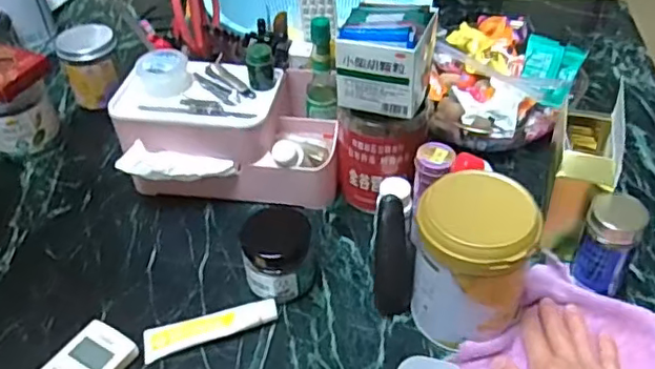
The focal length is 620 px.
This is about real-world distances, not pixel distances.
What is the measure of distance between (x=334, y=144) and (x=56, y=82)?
47.8 cm

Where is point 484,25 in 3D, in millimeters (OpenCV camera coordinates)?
(231, -234, 899)

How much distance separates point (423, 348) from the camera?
0.58 meters

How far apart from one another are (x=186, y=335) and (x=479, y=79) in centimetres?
48.9

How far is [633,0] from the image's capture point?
7.783ft

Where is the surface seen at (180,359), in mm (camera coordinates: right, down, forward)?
(-135, 160, 581)

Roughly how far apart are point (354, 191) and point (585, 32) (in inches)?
22.40

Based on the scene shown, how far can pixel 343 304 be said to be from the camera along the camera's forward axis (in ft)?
2.03

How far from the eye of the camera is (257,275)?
0.60 meters

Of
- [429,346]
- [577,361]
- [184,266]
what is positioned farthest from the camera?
[184,266]

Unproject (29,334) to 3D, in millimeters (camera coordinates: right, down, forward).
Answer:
(-285, 144, 613)

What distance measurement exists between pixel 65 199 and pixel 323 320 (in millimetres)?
355

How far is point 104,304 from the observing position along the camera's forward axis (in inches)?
24.94

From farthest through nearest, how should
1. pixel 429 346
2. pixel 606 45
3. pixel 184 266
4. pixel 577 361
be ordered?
pixel 606 45 > pixel 184 266 > pixel 429 346 > pixel 577 361

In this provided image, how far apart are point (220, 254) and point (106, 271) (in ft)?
0.39

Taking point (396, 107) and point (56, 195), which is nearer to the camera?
point (396, 107)

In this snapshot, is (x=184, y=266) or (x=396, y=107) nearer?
(x=396, y=107)

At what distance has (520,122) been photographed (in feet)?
2.45

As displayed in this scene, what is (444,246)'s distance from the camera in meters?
0.50

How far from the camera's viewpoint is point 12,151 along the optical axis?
786mm

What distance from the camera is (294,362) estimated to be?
57.2 cm

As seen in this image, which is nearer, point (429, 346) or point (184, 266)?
point (429, 346)

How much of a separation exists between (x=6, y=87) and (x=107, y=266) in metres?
0.25
